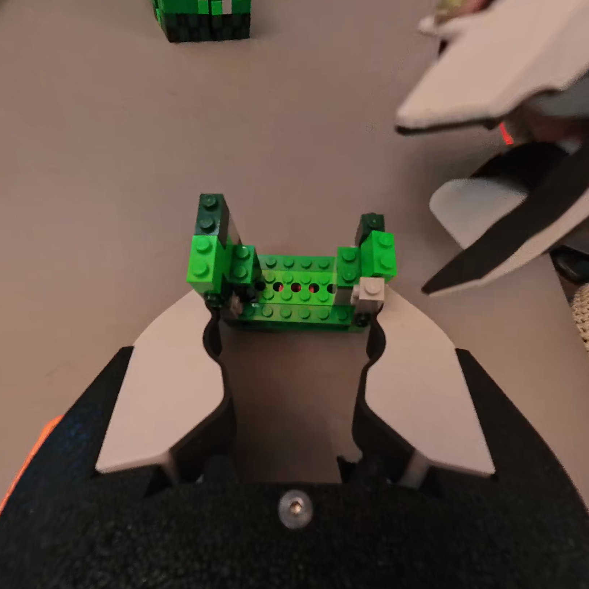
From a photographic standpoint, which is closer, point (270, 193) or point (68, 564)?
point (68, 564)

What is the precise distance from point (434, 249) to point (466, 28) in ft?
0.460

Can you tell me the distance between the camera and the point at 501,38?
0.241 feet

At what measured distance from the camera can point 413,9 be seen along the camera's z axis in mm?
343

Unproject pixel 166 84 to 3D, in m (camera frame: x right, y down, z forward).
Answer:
(-0.090, -0.147, 0.211)

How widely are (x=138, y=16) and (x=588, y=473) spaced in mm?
428

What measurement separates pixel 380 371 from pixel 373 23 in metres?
0.381

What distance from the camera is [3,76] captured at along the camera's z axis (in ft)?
0.598

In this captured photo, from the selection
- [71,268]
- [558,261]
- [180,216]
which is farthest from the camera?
[558,261]

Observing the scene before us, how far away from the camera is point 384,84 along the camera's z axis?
271mm

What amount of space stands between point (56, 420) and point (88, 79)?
0.212 meters

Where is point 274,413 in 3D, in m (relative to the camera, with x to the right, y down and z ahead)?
(-0.009, 0.057, 0.137)

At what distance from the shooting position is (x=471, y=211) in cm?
15.2

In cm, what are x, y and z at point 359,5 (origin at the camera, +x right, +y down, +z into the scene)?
(6.9, -30.3, 32.1)

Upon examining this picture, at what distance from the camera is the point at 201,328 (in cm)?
9.6

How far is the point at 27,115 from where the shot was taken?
0.175 m

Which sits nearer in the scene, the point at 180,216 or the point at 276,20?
the point at 180,216

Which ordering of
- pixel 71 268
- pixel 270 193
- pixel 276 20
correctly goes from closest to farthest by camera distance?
pixel 71 268 < pixel 270 193 < pixel 276 20

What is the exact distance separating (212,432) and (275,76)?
0.884 ft

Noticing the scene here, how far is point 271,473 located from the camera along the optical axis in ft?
0.415

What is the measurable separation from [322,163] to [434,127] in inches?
5.58

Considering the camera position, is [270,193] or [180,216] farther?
[270,193]

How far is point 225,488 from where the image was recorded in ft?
0.165
